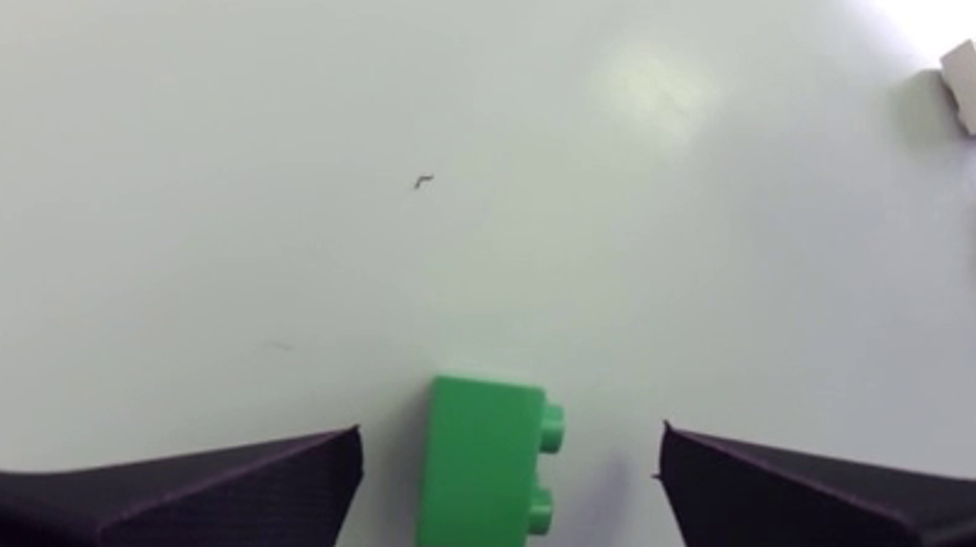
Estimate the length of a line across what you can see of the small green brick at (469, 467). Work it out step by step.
True size ≈ 2.0 cm
Edges: (423, 462), (537, 475)
Size in pixels = sqrt((537 - 423)^2 + (475 - 462)^2) = 115 px
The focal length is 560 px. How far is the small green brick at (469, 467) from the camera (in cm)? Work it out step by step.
Distance from the camera = focal length * true size / size in pixels = 560 * 2.0 / 115 = 9.7 cm
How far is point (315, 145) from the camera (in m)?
0.126
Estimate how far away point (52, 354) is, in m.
0.114
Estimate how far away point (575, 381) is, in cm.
12.5
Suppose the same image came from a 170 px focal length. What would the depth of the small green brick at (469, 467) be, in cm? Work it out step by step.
Distance from the camera = focal length * true size / size in pixels = 170 * 2.0 / 115 = 3.0 cm
